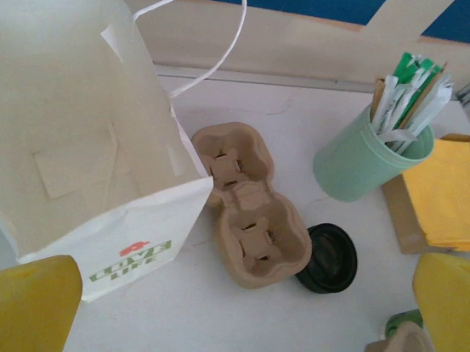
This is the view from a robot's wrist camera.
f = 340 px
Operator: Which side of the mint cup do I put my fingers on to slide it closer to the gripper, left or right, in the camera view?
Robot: right
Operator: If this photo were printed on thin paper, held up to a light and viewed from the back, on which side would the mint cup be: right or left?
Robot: left
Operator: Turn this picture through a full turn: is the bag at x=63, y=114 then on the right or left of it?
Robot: left
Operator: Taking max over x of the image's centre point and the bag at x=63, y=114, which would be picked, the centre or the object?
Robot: the centre
